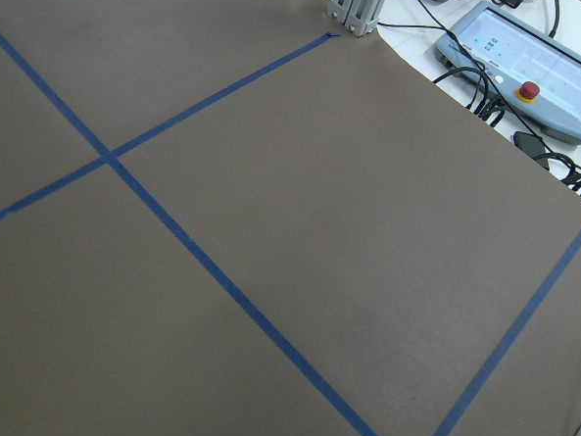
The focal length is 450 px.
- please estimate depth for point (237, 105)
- 520 mm.
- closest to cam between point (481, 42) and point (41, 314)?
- Point (41, 314).
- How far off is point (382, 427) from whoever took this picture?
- 371 mm.
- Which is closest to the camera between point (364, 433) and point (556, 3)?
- Point (364, 433).
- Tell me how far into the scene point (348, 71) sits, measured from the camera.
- 589 mm.
